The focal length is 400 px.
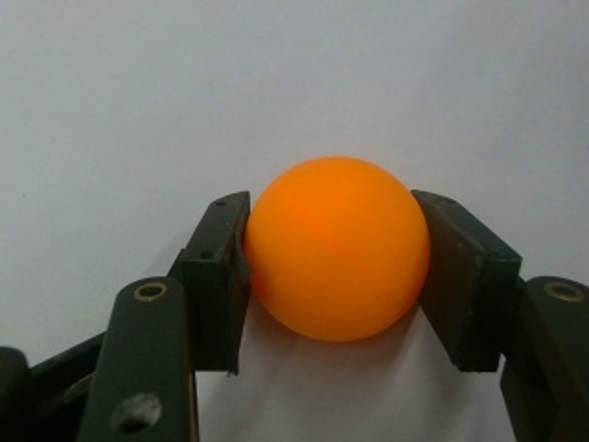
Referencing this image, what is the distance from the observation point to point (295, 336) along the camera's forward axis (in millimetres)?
99

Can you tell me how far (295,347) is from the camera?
0.10 m

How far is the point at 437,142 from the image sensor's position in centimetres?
12.7

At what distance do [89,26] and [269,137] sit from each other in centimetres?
9.7

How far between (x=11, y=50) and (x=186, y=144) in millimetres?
91

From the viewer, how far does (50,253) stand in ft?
0.36

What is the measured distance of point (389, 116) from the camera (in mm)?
133

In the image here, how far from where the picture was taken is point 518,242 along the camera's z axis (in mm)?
110

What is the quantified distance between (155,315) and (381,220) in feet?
0.15

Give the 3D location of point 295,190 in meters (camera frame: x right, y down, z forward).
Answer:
(0.000, -0.006, 0.084)

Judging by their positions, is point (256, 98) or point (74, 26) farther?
point (74, 26)

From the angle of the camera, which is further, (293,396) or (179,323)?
(293,396)

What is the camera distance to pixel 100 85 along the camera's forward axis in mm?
143

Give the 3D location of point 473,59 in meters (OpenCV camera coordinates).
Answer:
(0.065, -0.059, 0.145)

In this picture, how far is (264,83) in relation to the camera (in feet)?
0.47

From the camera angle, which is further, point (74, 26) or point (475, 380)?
point (74, 26)

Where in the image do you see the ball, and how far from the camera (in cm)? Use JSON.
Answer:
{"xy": [337, 260], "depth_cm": 7.8}
